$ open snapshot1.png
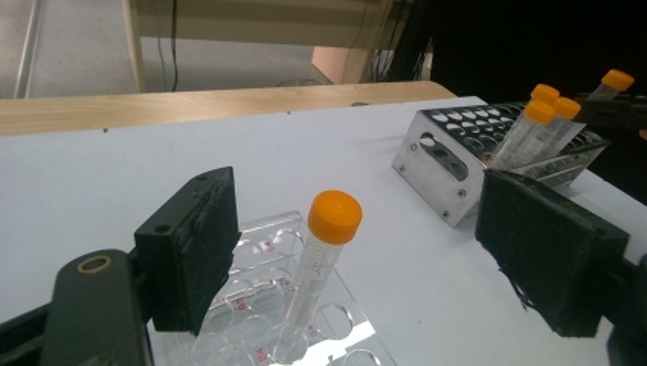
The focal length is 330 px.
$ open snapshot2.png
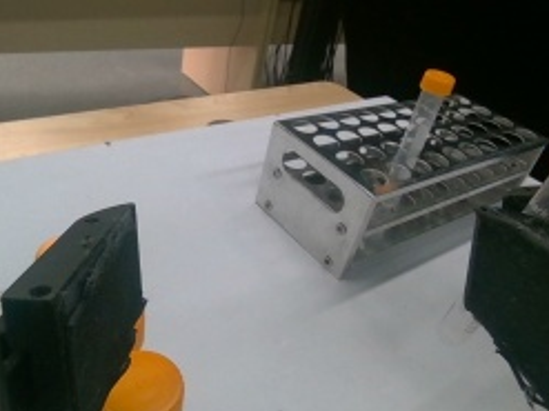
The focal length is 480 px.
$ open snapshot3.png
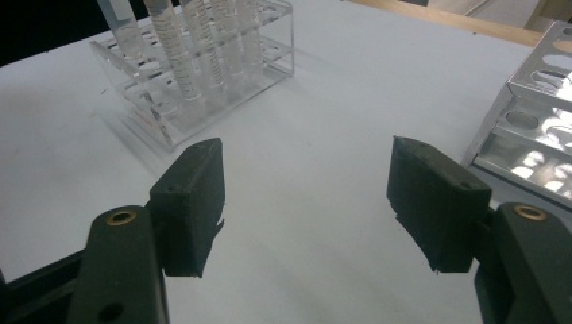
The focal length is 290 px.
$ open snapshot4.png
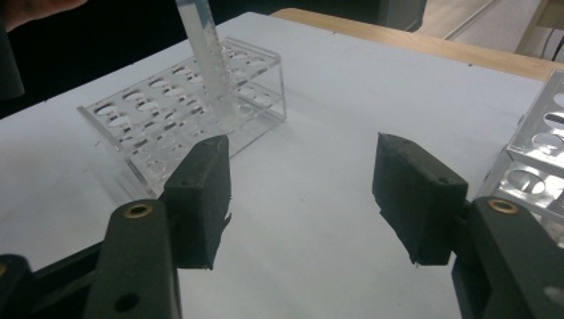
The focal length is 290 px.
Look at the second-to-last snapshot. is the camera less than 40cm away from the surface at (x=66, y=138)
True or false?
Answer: True
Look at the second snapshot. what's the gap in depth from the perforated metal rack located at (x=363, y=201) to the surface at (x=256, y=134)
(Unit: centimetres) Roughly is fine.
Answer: 19cm
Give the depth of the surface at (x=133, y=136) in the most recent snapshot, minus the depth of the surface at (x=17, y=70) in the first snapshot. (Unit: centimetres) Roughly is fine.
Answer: -129cm
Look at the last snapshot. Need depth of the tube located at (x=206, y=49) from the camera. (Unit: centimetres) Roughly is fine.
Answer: 16cm
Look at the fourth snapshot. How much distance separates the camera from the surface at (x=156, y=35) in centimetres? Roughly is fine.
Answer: 63cm
